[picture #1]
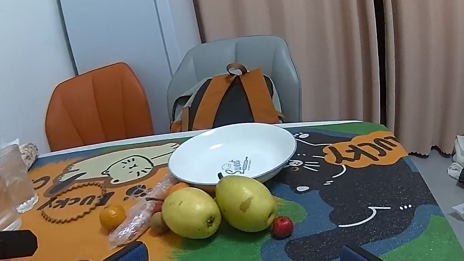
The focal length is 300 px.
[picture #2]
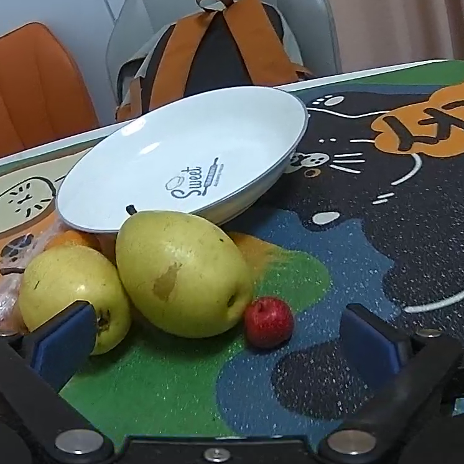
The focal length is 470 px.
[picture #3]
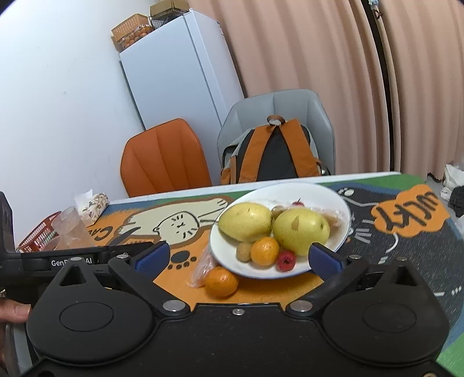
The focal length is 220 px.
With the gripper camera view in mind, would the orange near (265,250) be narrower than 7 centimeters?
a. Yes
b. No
a
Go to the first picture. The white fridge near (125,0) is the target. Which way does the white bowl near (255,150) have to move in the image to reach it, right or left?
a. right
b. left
b
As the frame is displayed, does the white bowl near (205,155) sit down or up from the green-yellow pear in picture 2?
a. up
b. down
a
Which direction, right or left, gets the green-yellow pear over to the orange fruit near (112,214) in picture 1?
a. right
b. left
b
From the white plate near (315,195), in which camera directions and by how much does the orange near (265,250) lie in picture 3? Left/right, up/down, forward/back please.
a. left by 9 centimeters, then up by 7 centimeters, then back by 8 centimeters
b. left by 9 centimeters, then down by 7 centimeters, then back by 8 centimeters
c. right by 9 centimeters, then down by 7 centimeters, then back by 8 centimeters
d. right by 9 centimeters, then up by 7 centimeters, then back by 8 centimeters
b
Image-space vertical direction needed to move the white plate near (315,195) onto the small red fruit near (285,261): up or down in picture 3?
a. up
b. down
b
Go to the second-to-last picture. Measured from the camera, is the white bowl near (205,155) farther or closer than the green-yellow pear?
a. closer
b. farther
b
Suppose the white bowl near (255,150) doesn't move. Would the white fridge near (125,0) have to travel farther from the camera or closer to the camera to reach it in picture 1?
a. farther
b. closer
b
